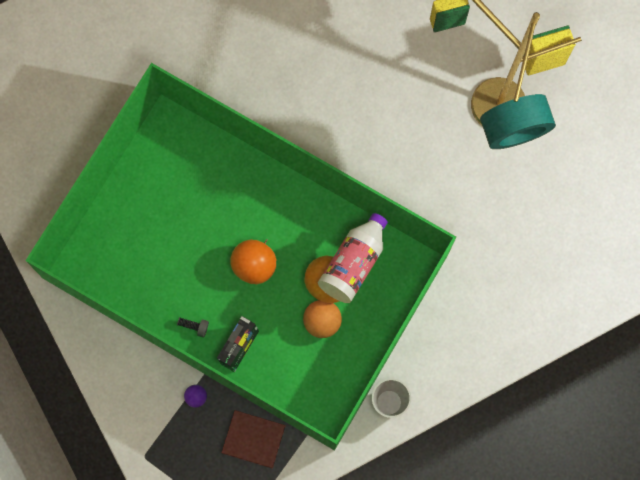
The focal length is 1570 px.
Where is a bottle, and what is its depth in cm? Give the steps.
Position in the image: (353, 260)
Endpoints: (331, 296), (381, 216)
Span in pixels = sqrt((381 - 331)^2 + (296 - 216)^2) = 94 px
Physical span ≈ 16.0 cm
Distance = focal length * physical span / span in pixels = 1570 * 16.0 / 94 = 267.2 cm
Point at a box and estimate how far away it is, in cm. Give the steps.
Position in the image: (253, 439)
Endpoints: (228, 431), (278, 446)
Span in pixels = sqrt((278 - 228)^2 + (446 - 431)^2) = 52 px
Physical span ≈ 8.9 cm
Distance = focal length * physical span / span in pixels = 1570 * 8.9 / 52 = 268.7 cm
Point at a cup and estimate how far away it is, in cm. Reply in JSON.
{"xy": [391, 398], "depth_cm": 274.1}
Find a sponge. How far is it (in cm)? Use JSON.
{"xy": [552, 56], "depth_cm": 262.1}
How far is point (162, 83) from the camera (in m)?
2.764
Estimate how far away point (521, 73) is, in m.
2.380
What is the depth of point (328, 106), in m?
2.849
